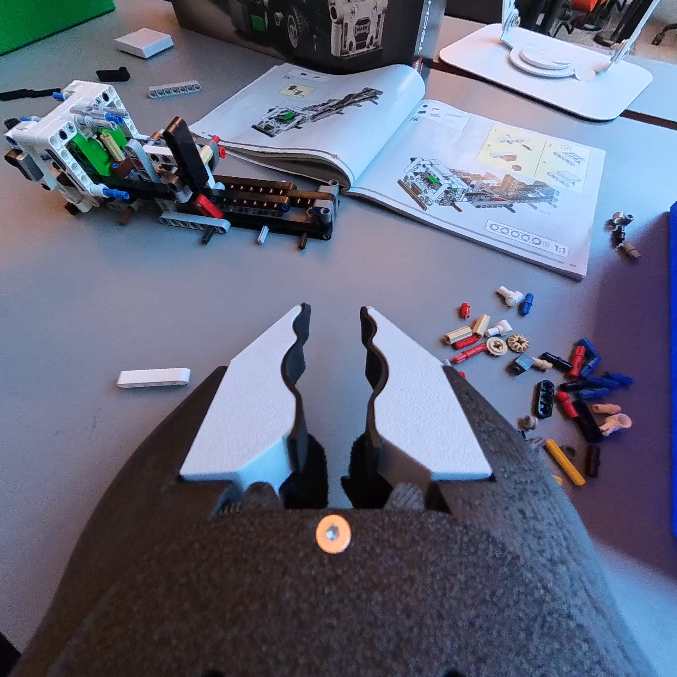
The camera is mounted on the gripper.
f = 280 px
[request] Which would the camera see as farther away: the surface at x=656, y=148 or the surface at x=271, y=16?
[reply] The surface at x=271, y=16.
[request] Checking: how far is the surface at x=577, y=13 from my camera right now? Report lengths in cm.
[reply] About 219 cm.
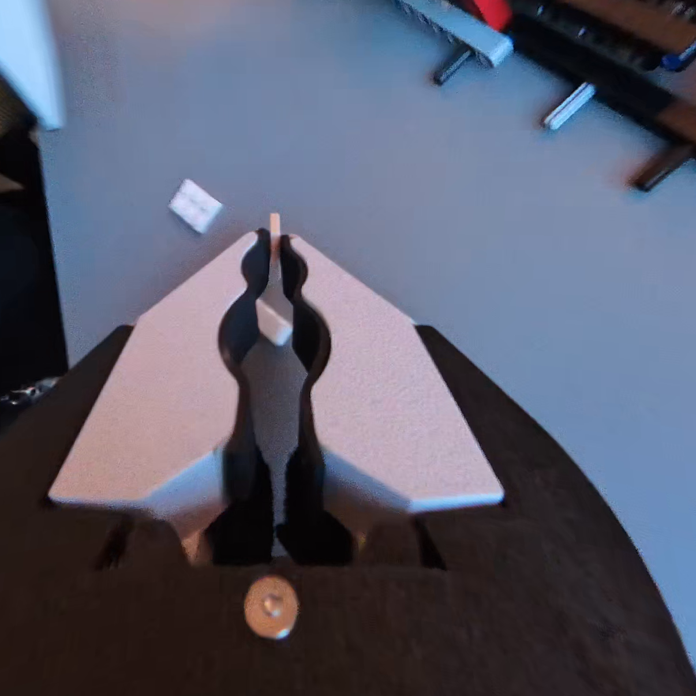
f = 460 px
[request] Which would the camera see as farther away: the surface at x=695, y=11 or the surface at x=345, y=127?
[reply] The surface at x=345, y=127.
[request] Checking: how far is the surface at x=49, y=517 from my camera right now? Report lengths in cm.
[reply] About 6 cm.
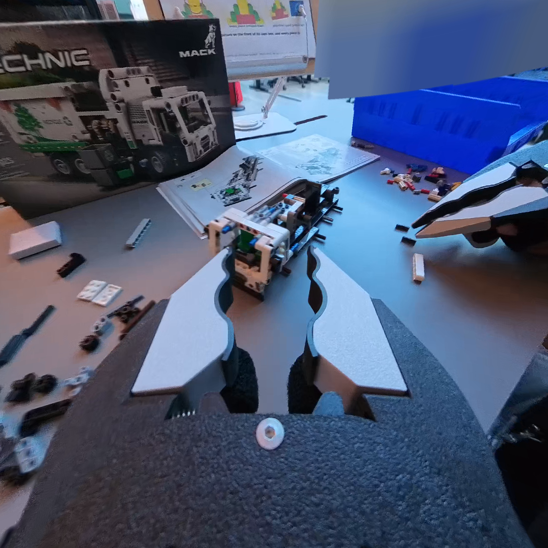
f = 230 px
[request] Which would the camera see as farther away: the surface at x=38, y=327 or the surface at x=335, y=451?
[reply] The surface at x=38, y=327.
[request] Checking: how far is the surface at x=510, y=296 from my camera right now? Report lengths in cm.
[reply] About 23 cm.
